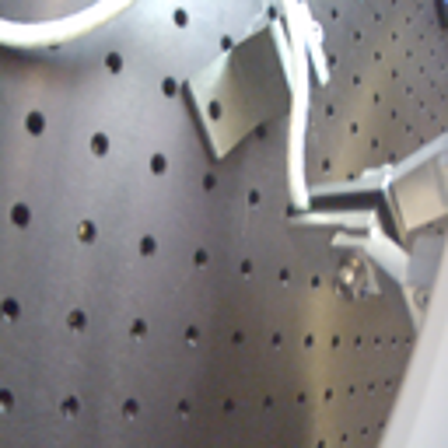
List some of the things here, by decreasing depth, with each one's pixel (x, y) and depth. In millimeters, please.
1. metal bracket: [243, 89]; 159 mm
2. white cable: [68, 29]; 103 mm

